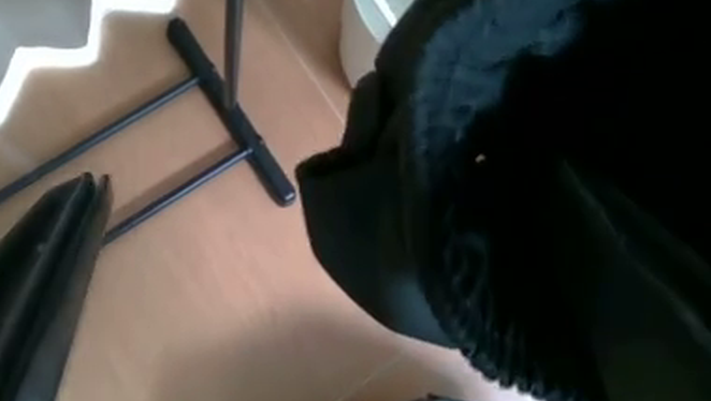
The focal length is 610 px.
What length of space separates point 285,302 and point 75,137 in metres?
0.490

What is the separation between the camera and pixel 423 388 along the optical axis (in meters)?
1.112

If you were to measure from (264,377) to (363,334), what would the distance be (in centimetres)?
19.5

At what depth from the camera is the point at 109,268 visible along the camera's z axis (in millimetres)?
1038

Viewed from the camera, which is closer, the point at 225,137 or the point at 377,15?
the point at 377,15

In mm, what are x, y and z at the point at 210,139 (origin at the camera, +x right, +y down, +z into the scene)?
(-273, -114, 1120)

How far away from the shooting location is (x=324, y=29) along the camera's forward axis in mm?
1218

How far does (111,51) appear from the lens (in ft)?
3.660

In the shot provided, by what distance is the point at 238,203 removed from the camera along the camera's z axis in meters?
1.109

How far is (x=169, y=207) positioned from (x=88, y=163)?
16.8 centimetres

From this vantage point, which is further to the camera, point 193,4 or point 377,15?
point 193,4

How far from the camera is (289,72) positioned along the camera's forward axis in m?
1.183

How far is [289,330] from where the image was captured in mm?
1087

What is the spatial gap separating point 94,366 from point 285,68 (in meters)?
0.654

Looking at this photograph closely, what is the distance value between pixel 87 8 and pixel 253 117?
13.75 inches

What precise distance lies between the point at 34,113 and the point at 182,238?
36.1 cm

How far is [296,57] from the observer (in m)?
1.193

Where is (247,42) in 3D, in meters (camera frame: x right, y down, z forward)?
(-0.212, -0.309, 1.179)

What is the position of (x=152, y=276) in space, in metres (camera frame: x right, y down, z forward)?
(-0.363, 0.136, 1.051)

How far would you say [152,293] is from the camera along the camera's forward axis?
1.047 meters

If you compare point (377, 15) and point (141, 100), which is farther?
point (141, 100)
